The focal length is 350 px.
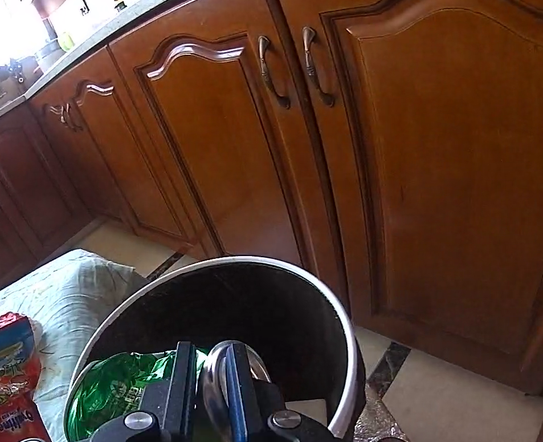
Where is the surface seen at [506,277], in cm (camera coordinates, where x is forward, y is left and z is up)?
(42.4, -34.9, -6.8)

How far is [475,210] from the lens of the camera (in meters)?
0.412

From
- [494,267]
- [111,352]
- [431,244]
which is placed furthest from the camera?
[431,244]

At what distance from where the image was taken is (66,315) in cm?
31.7

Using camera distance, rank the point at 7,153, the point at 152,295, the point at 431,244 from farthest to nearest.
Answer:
the point at 7,153 > the point at 431,244 > the point at 152,295

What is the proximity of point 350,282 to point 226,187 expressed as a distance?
12.68 inches

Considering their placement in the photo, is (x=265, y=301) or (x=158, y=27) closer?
(x=265, y=301)

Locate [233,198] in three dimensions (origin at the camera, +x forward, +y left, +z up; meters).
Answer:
(0.751, 0.080, 0.049)

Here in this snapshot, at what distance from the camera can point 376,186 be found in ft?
1.652

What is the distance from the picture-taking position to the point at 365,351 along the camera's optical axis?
28.23 inches

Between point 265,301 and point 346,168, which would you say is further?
point 346,168

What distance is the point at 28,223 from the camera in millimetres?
1322

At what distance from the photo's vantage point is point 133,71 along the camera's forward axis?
2.198 ft

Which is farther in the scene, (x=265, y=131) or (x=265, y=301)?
(x=265, y=131)

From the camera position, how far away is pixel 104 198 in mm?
1301

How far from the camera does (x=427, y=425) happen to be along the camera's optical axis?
1.785 feet

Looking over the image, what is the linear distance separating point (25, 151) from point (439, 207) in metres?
1.563

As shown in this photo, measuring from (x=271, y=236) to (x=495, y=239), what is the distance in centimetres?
45.9

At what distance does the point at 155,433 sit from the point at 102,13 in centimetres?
194.5

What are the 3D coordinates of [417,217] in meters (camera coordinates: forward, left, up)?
(0.484, -0.215, 0.010)

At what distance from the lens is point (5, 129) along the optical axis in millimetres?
1166

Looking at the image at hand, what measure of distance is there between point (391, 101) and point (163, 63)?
0.429 meters

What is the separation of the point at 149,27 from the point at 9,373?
61.6 cm
